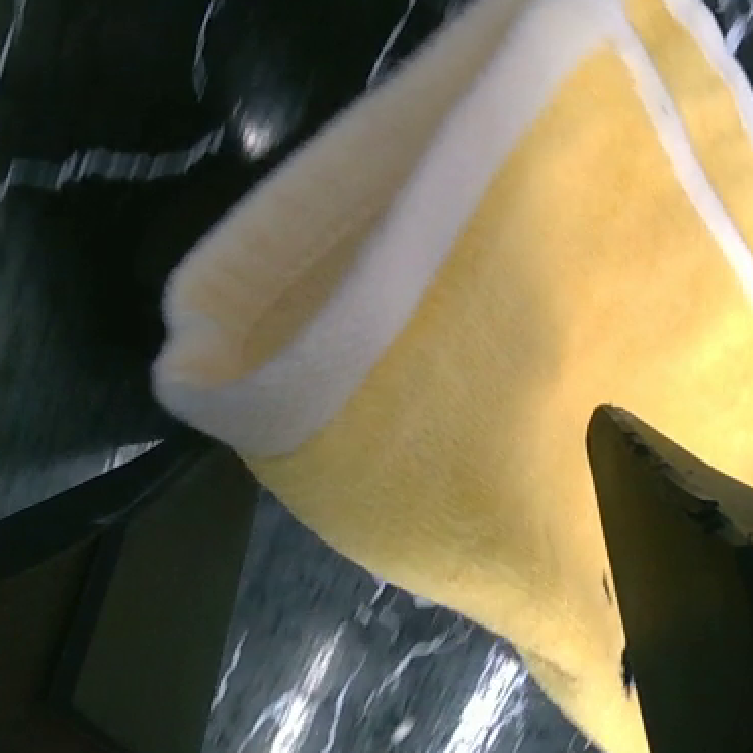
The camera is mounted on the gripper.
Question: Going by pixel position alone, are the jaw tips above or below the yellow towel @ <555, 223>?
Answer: below

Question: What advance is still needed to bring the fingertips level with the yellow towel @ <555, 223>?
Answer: 31 millimeters

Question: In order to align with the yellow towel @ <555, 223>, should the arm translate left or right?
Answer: right

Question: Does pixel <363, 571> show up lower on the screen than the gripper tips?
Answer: yes

